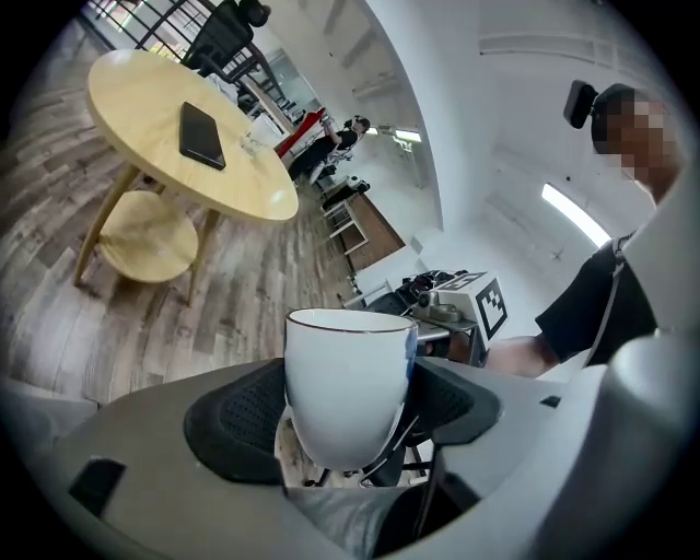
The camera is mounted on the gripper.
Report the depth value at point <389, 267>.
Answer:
The camera is 128.8 inches from point <389, 267>.
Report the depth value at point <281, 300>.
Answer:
The camera is 51.5 inches from point <281, 300>.
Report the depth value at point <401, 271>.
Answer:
The camera is 122.7 inches from point <401, 271>.
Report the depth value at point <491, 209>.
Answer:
The camera is 103.3 inches from point <491, 209>.
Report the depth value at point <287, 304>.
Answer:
The camera is 53.2 inches from point <287, 304>.
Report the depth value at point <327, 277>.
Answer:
The camera is 101.0 inches from point <327, 277>.
